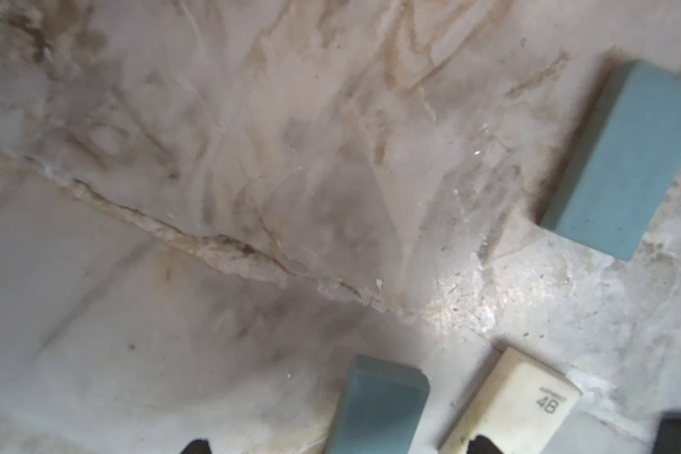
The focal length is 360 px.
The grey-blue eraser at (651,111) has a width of 2.6 centimeters.
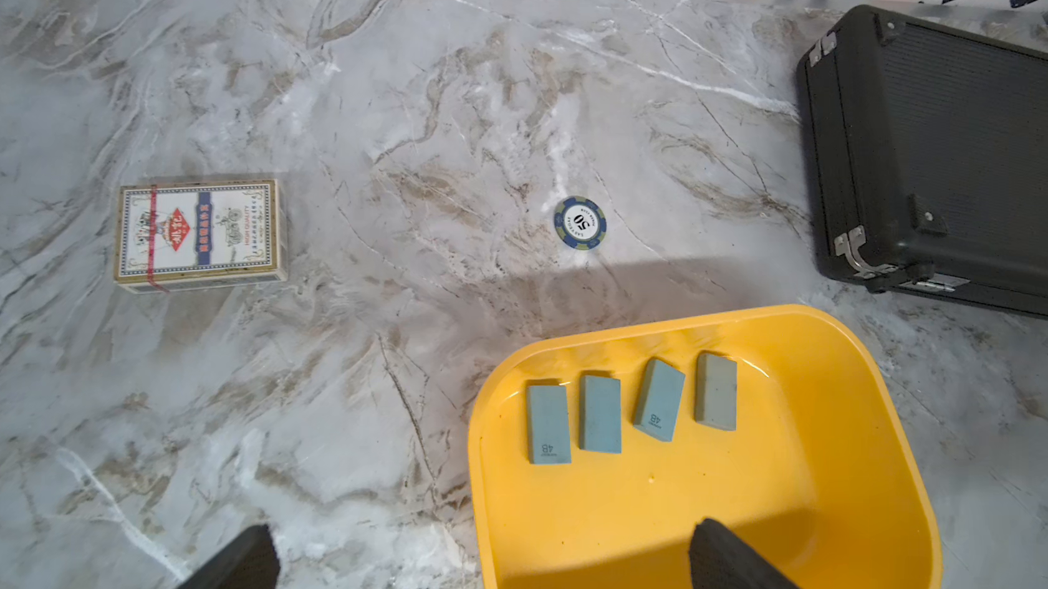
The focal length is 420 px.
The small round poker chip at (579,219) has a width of 3.9 centimeters.
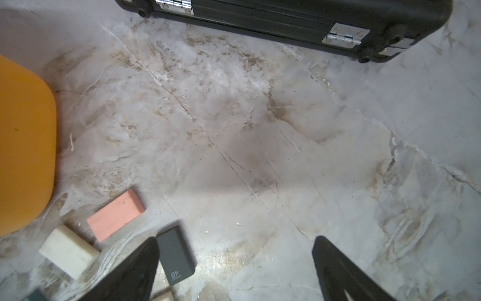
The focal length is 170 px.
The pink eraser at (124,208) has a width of 2.4 centimeters.
